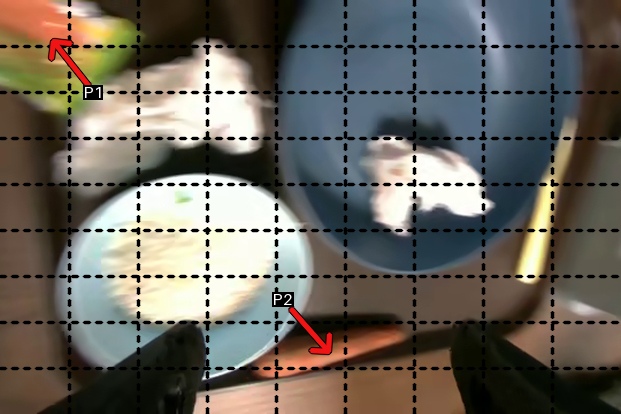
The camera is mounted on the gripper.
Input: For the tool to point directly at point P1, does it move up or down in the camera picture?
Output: Needs to go up.
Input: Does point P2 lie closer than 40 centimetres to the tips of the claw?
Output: Yes.
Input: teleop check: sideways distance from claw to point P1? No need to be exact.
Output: Something like 12 centimetres left.
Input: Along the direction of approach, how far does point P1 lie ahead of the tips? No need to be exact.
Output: 11 centimetres more.
